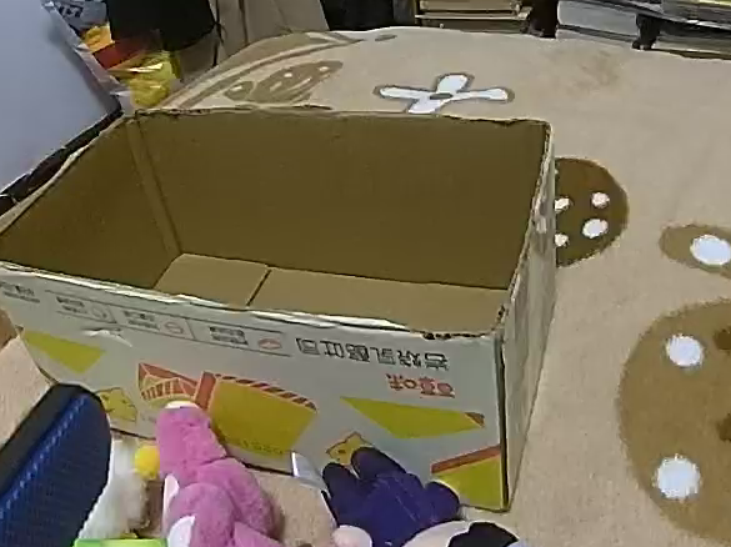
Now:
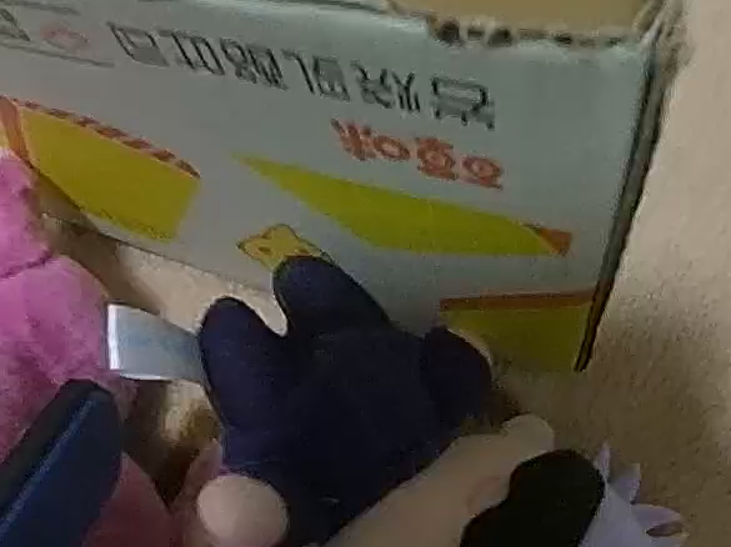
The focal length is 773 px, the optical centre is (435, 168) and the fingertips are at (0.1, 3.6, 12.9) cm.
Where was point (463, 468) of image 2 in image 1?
[447, 527]
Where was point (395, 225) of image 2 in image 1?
[409, 423]
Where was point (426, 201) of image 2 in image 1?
[423, 408]
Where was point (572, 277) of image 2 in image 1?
[489, 439]
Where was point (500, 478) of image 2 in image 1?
[464, 529]
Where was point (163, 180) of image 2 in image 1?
[295, 413]
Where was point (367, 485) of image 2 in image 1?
[404, 532]
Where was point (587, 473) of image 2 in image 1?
[507, 531]
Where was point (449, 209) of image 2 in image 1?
[432, 410]
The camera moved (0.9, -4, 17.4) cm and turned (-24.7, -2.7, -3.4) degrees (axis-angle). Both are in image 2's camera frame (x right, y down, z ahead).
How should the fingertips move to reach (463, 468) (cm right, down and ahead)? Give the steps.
Match in image 1: (447, 527)
Lens distortion: too large to triangulate
Estimated depth ≈ 12.5 cm
Right of the camera ≈ 0.5 cm
Down from the camera ≈ 5.1 cm
Offset = (right, down, depth) - fingertips = (0.5, 5.1, 12.5) - (0.1, 3.6, 12.9) = (0.4, 1.5, -0.4) cm
Between the fingers? maybe
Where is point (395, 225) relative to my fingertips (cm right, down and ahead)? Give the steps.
Match in image 1: (409, 423)
Lens distortion: too large to triangulate
Estimated depth ≈ 12.7 cm
Right of the camera = (x - centre x) · depth / focal length = (395 - 435) · 12.7 / 773 = -0.7 cm
Down from the camera = (y - centre y) · depth / focal length = (225 - 168) · 12.7 / 773 = 0.9 cm
Offset = (right, down, depth) - fingertips = (-0.7, 0.9, 12.7) - (0.1, 3.6, 12.9) = (-0.8, -2.7, -0.2) cm
Between the fingers? no
